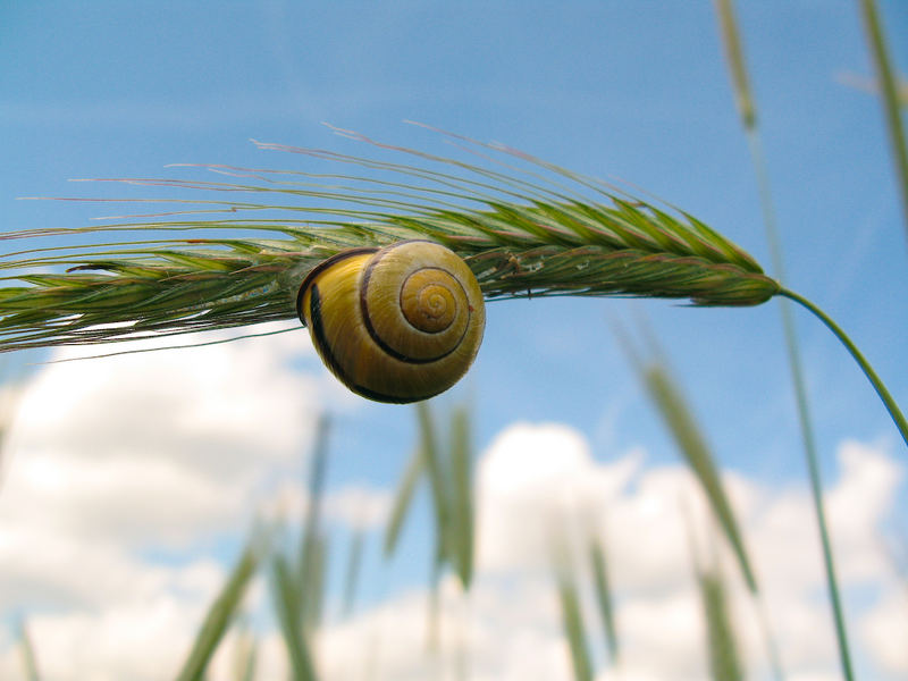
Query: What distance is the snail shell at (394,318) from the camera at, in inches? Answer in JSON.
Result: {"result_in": 5}
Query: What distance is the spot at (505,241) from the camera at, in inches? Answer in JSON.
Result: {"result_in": 5}
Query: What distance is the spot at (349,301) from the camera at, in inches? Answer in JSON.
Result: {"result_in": 4}
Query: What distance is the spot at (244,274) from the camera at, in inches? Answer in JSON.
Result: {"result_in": 4}
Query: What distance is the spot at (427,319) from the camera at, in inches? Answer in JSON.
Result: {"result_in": 5}
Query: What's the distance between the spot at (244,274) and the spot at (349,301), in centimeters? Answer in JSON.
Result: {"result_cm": 1}
